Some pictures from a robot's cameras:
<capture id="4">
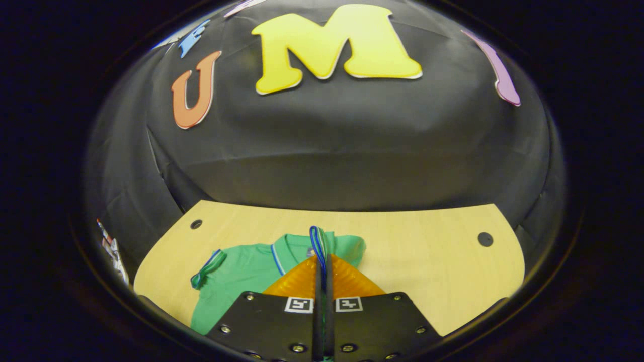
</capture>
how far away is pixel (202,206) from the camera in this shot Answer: approximately 50.7 cm
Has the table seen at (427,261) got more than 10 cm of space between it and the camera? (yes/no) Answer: yes
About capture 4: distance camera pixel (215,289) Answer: approximately 20.5 cm
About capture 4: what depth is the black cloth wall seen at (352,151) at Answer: approximately 31.8 cm
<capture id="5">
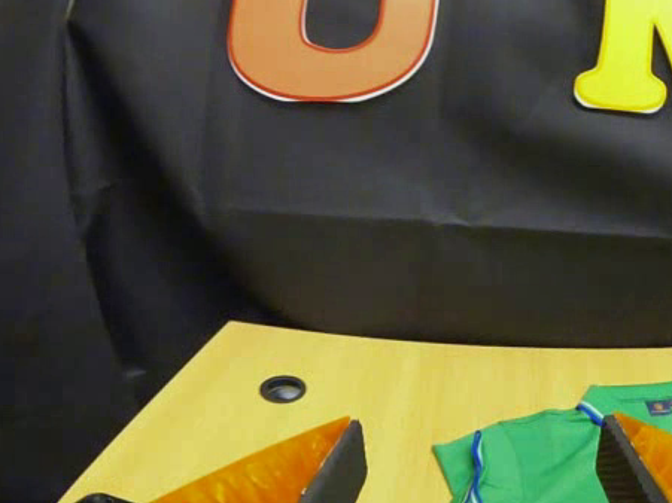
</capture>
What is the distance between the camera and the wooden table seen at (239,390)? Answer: approximately 50.1 cm
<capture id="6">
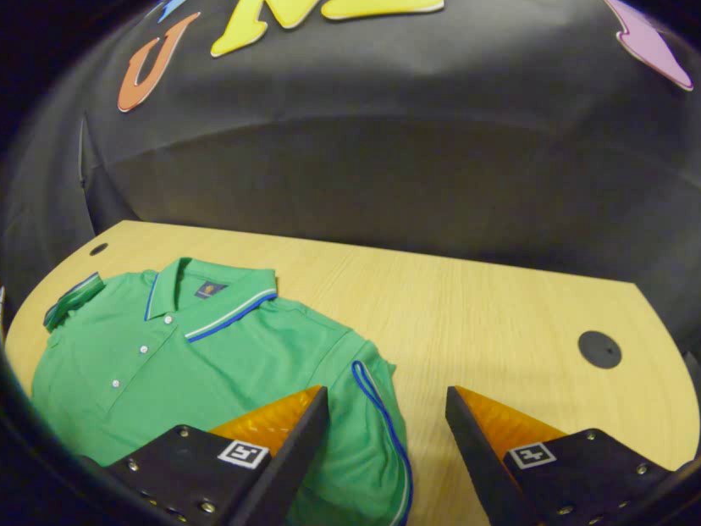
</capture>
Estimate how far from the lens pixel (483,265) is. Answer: approximately 29.2 cm
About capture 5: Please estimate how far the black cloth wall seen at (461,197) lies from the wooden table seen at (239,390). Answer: approximately 34.8 cm
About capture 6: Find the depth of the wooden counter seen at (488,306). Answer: approximately 22.6 cm
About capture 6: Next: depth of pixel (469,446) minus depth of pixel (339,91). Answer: approximately -16.0 cm
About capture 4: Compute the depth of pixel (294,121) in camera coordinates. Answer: approximately 30.9 cm
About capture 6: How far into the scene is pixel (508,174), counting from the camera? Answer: approximately 23.8 cm
